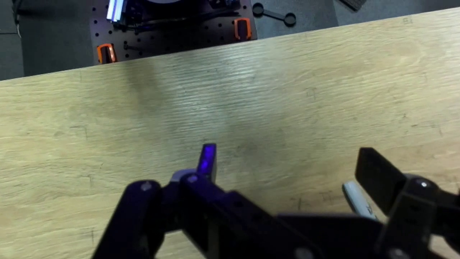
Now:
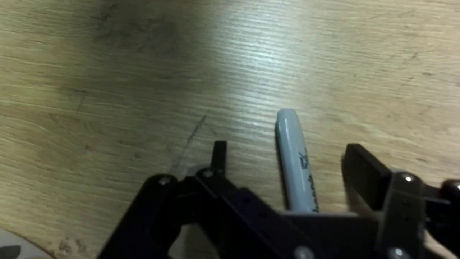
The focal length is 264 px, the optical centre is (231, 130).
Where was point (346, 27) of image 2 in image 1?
[359, 110]
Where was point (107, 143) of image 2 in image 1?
hidden
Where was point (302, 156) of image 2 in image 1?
[368, 207]
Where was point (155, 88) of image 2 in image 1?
[264, 190]
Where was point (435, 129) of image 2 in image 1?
[425, 158]
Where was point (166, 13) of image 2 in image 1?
[247, 138]
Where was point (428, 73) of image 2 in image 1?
[413, 125]
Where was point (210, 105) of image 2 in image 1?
[300, 189]
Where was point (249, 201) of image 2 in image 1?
on the gripper
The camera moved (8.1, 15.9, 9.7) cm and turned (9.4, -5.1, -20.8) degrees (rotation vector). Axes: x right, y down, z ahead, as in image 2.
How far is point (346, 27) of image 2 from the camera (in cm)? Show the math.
In image 1: (359, 110)
Lens distortion: small
Without the rotation = (359, 110) rotated by (-9.4, 5.1, 20.8) degrees = (382, 207)
Disparity in y = 207 - 27 = 180 px
Pixels from centre = 207 - 130 = 77 px
Depth = (focal length * move down - pixels from centre * move ahead) / disparity = (264 * 15.9 - 77 * 9.7) / 180 = (4197.6 - 746.9) / 180 = 3450.7 / 180 = 19.2 cm
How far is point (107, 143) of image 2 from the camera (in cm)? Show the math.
In image 1: hidden, so can't triangulate
Depth by eye ~ 17.8 cm
